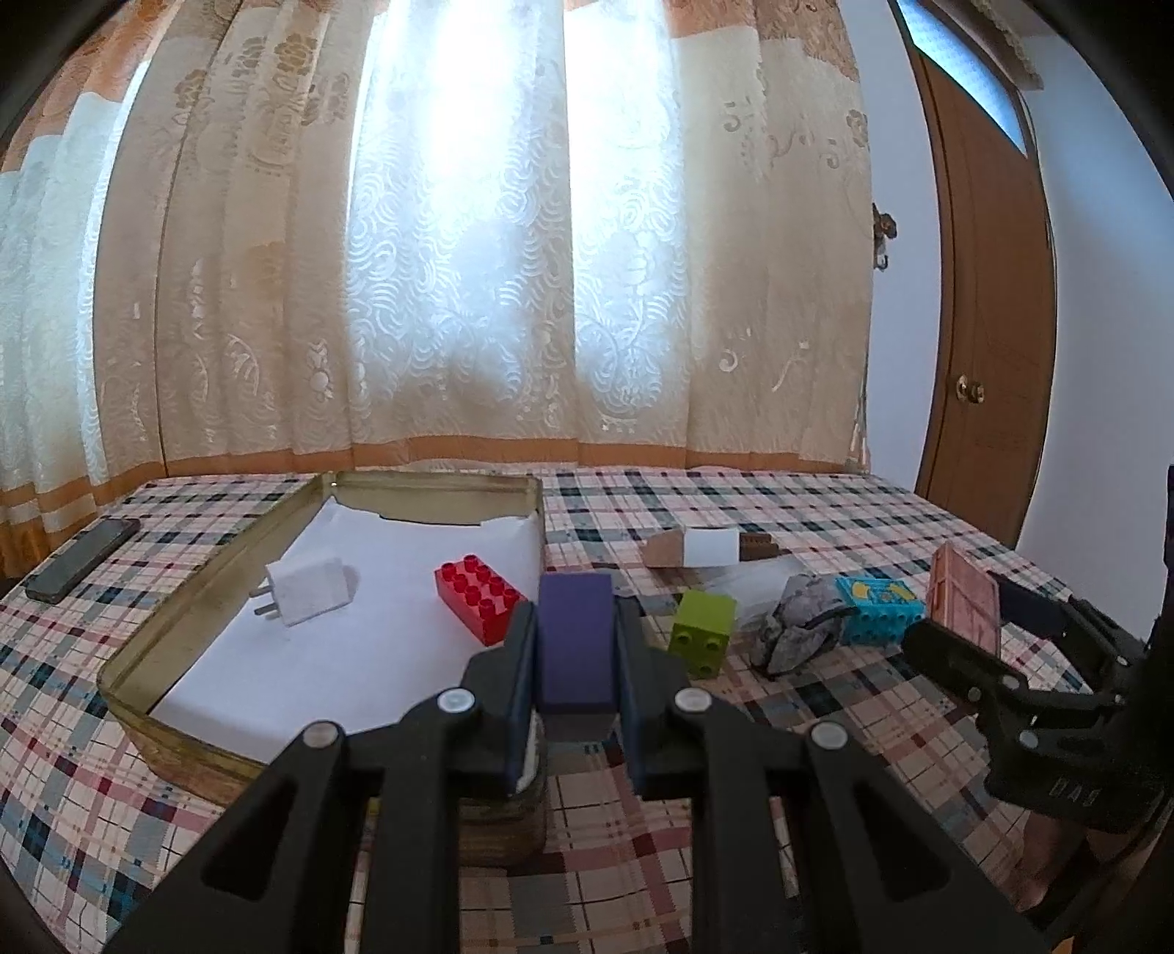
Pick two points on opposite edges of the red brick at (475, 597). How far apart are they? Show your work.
Actual size ≈ 3.4 cm
Edges: (457, 616), (498, 575)
Size in pixels = √((498 − 457)² + (616 − 575)²) = 58 px
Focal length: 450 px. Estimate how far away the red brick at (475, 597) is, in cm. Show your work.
Distance from the camera = focal length × actual size / size in pixels = 450 × 3.4 / 58 = 26.4 cm
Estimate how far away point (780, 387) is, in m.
0.568
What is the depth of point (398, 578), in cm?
28.9
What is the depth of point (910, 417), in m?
0.716
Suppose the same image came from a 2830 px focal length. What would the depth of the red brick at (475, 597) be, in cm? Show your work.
Distance from the camera = focal length × actual size / size in pixels = 2830 × 3.4 / 58 = 165.9 cm
